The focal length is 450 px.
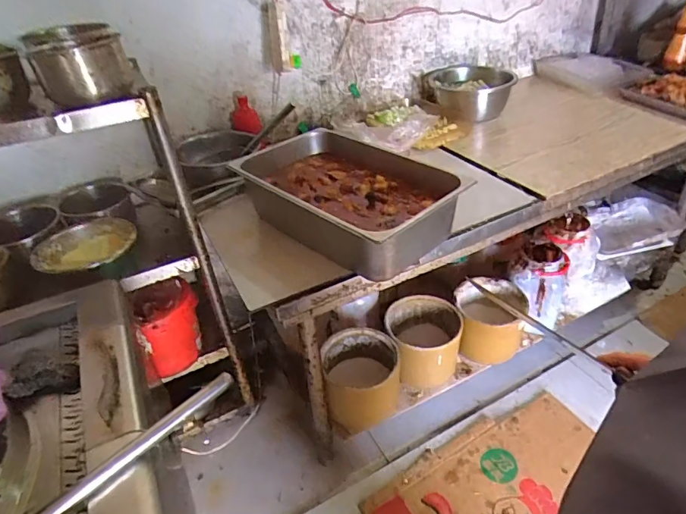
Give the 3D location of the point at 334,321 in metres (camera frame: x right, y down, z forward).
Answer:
(-0.026, 0.209, 1.462)

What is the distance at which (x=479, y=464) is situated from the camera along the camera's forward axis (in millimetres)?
1355

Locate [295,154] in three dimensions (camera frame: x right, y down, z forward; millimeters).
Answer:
(-129, -283, 1254)

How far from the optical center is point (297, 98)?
1.49 m

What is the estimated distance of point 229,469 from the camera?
1.41m

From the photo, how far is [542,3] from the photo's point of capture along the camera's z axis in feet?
5.84

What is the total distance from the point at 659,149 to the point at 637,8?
3.813 feet

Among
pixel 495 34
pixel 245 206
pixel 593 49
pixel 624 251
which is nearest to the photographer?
pixel 245 206

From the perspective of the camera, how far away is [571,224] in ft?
5.38

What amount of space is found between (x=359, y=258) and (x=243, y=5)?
2.743 ft

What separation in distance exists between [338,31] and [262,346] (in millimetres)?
1139

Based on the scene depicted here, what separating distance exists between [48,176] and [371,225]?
38.83 inches

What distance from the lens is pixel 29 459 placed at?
2.319ft

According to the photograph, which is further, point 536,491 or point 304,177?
point 536,491

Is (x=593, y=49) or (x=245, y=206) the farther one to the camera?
(x=593, y=49)

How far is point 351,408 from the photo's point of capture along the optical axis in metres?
1.27

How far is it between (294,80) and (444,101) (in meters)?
0.53

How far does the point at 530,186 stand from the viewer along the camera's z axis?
48.92 inches

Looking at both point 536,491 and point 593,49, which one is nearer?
point 536,491

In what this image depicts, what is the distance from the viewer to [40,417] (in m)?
0.77

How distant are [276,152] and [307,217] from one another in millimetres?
371

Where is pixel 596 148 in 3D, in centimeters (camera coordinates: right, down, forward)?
(79.1, -34.0, 138.7)

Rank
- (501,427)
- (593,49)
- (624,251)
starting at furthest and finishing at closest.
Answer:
1. (593,49)
2. (624,251)
3. (501,427)
